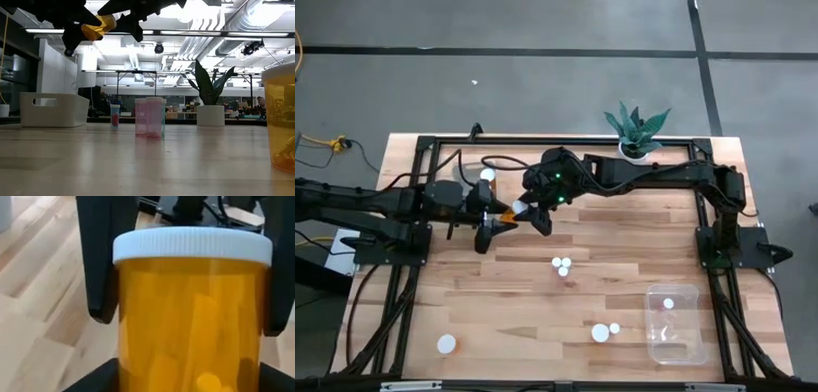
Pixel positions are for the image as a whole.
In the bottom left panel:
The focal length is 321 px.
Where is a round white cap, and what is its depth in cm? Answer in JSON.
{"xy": [192, 244], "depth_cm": 7.6}
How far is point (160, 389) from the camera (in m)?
0.080
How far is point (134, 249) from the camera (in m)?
0.082
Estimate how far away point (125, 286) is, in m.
0.088
